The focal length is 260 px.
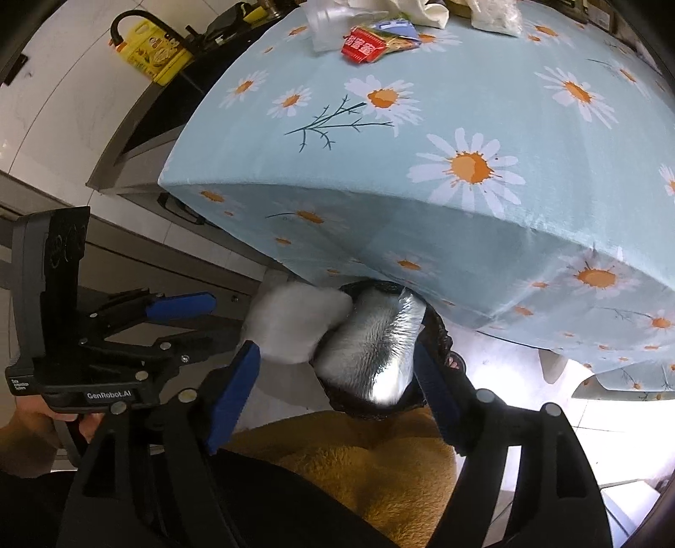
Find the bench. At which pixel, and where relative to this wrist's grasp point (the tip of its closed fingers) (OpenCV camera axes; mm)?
(422, 177), offset (40, -84, -19)

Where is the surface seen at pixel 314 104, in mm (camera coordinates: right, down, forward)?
(-14, -124, 152)

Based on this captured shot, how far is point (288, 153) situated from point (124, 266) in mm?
758

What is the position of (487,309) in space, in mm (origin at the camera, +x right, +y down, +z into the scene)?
(178, 34, 264)

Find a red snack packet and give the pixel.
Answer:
[362,44]

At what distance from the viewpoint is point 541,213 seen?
0.276 ft

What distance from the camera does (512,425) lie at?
6.1 centimetres

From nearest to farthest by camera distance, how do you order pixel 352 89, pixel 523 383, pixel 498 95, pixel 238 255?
1. pixel 498 95
2. pixel 352 89
3. pixel 523 383
4. pixel 238 255

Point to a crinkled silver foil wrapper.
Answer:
(371,350)

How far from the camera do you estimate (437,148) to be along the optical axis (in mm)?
110

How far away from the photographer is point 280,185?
149mm

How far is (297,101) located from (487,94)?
0.134 m

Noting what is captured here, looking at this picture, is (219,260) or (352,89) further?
(219,260)

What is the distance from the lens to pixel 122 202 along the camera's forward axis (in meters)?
0.523

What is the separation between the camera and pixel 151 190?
26.2 cm

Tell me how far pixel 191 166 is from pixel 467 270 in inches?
9.91

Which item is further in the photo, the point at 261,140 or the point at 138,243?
the point at 138,243

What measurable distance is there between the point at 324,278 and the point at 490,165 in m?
0.442

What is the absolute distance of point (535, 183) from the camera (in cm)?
8.7

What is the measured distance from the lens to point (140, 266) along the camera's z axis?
650mm

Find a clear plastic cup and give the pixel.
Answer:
(329,25)
